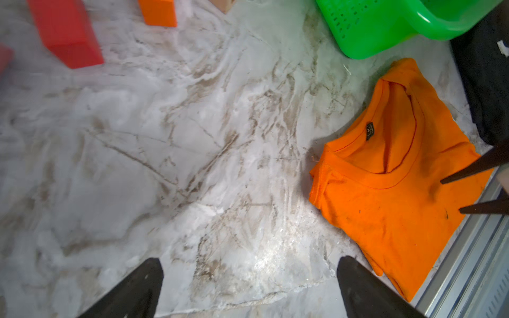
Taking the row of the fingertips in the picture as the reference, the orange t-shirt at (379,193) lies above it.
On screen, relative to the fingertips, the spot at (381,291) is lower.
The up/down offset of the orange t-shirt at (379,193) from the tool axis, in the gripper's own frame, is 4.8 cm down.
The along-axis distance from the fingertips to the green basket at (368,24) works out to 17.8 cm.
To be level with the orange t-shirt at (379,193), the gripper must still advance 12.7 cm.
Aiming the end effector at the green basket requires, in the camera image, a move up.
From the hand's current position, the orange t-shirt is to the right.
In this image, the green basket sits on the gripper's right.
